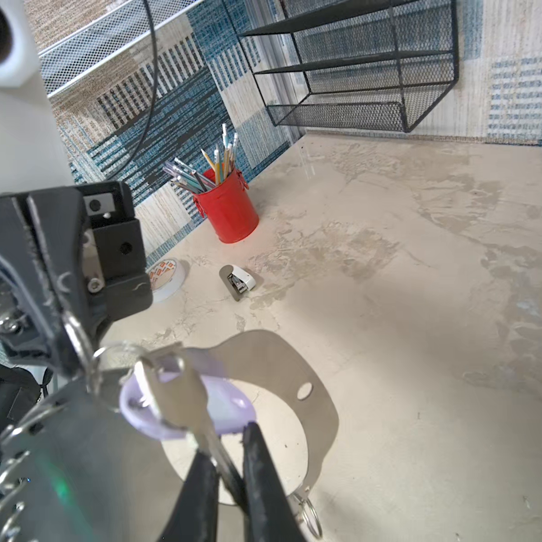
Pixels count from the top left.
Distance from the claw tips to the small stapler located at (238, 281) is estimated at 393 millimetres.
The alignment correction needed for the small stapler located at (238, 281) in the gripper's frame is 6 millimetres to the right and 146 millimetres down.
